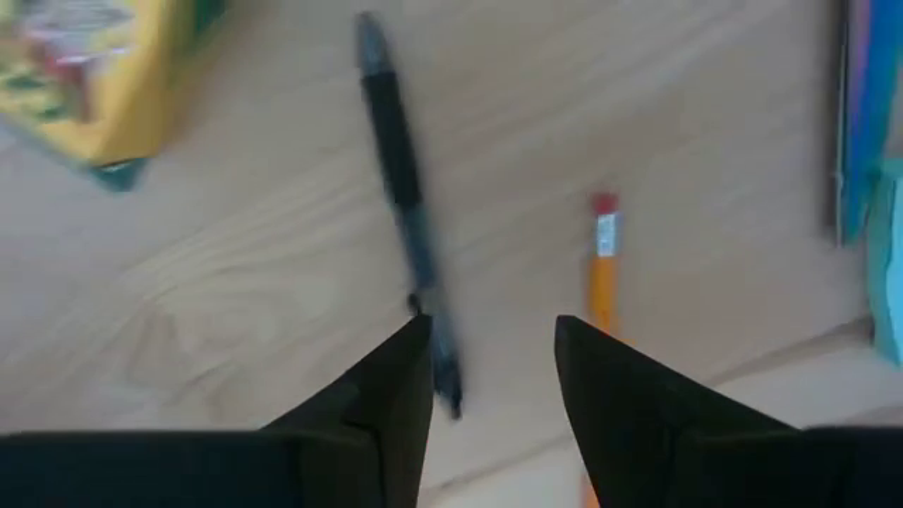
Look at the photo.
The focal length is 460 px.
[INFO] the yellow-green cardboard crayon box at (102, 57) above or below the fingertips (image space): above
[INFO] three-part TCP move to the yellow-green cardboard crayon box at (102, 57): 9.2 cm left, 6.3 cm up, 1.8 cm forward
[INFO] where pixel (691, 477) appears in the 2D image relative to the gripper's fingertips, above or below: below
